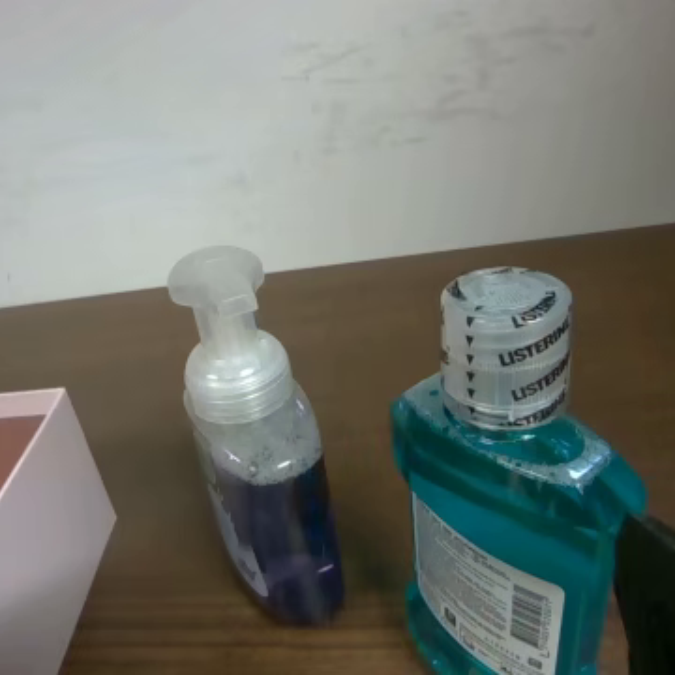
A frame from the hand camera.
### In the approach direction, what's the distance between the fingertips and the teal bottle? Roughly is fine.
about 5 cm

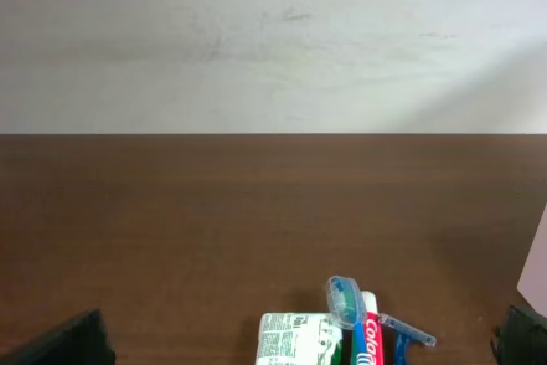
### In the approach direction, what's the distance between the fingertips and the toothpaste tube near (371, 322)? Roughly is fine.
about 14 cm

